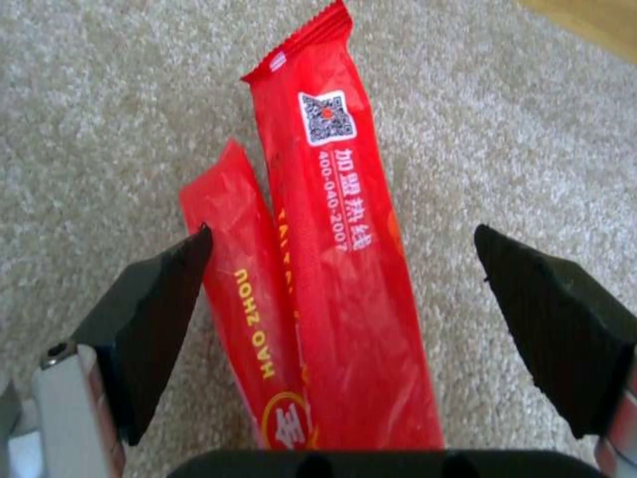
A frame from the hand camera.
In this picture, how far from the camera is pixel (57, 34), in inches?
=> 6.4 in.
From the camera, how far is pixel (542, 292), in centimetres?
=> 9.1 cm.
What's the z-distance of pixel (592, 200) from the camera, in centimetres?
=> 22.1 cm.
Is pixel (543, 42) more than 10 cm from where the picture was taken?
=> Yes.
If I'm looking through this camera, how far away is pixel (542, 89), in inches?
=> 10.0 in.
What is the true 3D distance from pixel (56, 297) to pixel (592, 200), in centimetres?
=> 31.2 cm.
